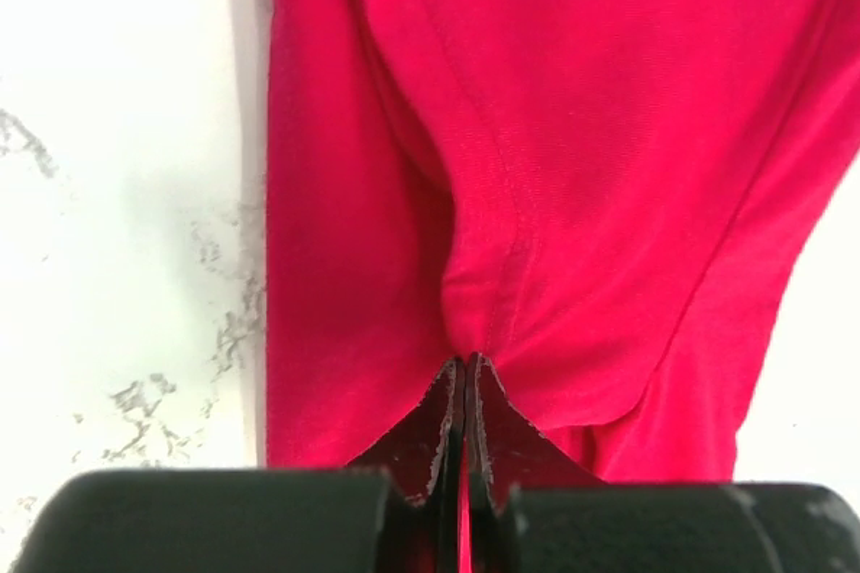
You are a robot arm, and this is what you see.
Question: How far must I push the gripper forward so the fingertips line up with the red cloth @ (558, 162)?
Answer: Something like 4.7 centimetres.

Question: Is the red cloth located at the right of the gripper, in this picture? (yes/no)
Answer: yes

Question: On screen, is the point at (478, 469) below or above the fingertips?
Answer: The point at (478, 469) appears below the fingertips in the picture.

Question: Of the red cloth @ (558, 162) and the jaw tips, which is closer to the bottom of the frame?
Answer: The jaw tips are closer to the bottom edge than the red cloth @ (558, 162).

